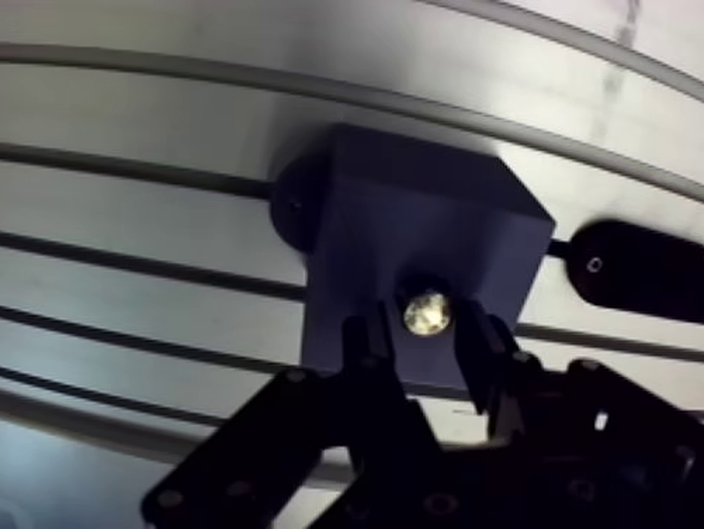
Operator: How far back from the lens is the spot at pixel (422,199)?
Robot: 16.7cm
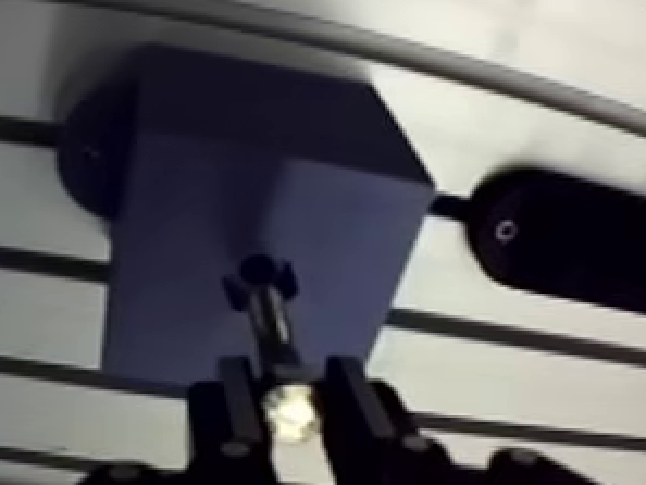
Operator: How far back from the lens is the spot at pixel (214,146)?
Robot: 19.6cm
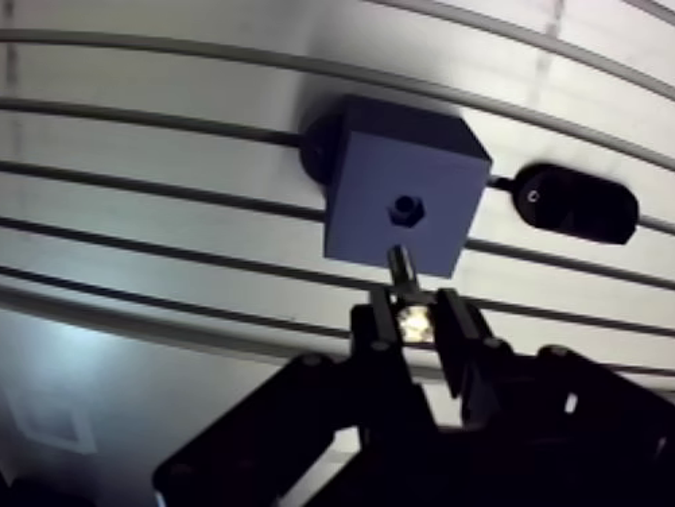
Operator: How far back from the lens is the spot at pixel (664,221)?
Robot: 35.0cm
